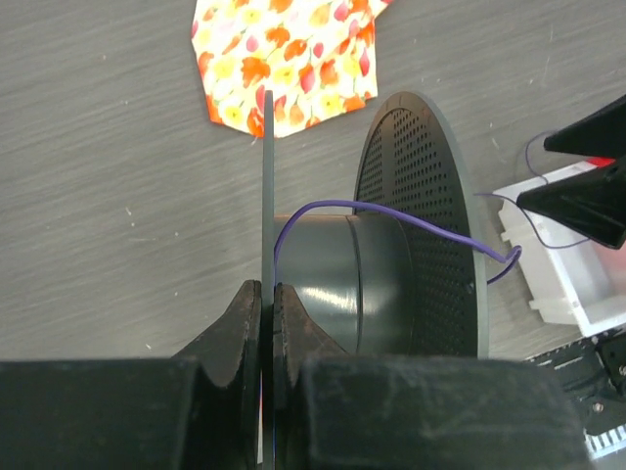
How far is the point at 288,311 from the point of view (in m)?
0.109

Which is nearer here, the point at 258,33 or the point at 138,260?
the point at 138,260

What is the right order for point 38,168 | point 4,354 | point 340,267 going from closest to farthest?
point 340,267 → point 4,354 → point 38,168

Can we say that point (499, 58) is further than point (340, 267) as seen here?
Yes

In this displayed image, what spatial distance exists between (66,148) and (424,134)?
0.500 m

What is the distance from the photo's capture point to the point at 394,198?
0.645 feet

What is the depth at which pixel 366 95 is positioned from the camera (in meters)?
0.551

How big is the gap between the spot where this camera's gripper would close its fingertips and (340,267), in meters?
0.041

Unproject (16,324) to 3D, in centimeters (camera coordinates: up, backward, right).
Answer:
(-10.7, -47.1, -35.5)

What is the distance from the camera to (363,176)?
0.241 metres

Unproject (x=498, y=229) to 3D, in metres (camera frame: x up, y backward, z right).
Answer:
(0.007, -0.560, 0.234)

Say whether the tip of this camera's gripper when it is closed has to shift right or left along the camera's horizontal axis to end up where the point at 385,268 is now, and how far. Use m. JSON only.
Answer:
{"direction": "right", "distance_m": 0.047}

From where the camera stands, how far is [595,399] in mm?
534

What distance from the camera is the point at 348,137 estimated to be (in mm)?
556

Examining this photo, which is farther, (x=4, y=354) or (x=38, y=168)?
(x=38, y=168)

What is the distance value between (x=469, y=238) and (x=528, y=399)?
104 millimetres

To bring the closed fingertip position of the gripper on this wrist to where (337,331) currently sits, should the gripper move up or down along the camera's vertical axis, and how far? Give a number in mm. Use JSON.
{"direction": "down", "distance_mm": 23}

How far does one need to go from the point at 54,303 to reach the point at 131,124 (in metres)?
0.242

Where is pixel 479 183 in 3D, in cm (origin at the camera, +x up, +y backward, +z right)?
(6.6, -56.7, 21.4)

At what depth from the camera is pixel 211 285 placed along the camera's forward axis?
506mm

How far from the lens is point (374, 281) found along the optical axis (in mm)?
180

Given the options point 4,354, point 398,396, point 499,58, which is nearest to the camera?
point 398,396

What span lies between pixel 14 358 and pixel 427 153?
528mm

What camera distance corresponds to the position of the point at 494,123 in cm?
58.3

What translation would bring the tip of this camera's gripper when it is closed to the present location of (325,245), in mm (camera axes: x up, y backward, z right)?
(14, -32, 22)

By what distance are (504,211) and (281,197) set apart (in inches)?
10.94

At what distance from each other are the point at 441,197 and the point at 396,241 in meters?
0.037
